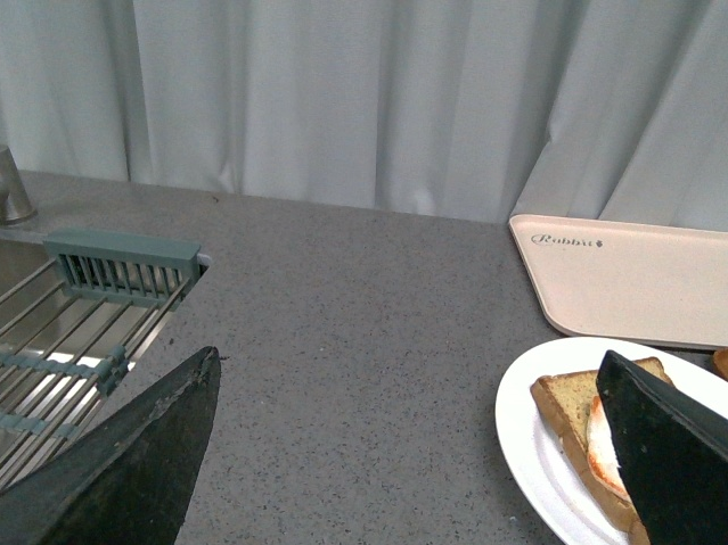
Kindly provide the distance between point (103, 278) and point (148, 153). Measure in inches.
Straight line: 9.3 in.
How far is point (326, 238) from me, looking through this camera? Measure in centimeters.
I'd estimate 61.4 cm.
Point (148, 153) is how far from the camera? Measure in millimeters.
It's roughly 715 mm from the lens.
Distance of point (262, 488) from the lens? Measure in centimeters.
Somewhere near 30.4 cm.
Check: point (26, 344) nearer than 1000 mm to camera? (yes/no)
Yes.
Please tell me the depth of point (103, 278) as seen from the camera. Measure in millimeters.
I'd say 584 mm.
